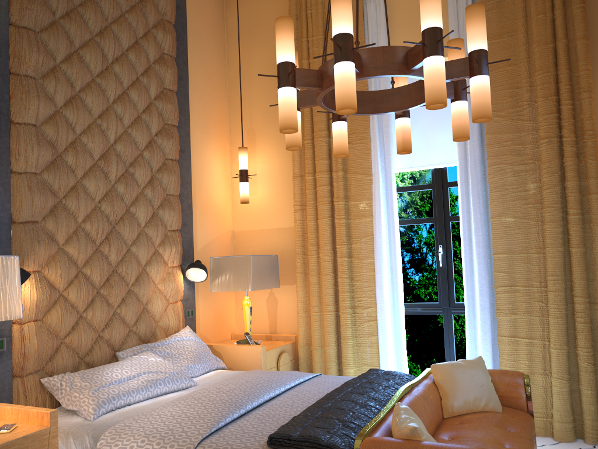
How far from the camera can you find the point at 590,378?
11.8ft

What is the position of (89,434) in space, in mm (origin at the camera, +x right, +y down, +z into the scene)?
(-1069, 1014, 2636)

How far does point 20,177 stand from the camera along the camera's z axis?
3020 millimetres

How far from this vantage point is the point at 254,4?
5.15 metres

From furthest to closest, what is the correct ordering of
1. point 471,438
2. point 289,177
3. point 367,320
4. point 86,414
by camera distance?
point 289,177, point 367,320, point 86,414, point 471,438

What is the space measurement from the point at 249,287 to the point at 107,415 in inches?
63.1

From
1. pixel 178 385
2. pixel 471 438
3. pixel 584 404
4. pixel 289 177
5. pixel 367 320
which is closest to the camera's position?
pixel 471 438

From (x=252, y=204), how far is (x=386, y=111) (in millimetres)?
2447

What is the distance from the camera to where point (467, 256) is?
13.4ft

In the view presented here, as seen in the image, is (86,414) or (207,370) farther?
(207,370)

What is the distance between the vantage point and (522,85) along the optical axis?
3913mm

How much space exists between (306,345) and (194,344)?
1.07 m

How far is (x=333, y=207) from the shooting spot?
4.55 m

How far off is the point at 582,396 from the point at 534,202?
4.62ft

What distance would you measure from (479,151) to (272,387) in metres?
2.40

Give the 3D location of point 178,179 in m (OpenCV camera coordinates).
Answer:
(-1.00, -0.47, 4.31)

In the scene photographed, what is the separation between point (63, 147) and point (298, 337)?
2463 mm

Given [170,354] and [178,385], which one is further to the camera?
[170,354]

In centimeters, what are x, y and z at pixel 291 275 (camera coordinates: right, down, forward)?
(-7, 37, 486)

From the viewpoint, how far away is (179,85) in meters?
4.46

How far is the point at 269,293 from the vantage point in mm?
4961

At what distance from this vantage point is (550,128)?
375cm

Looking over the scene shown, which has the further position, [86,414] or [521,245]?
[521,245]
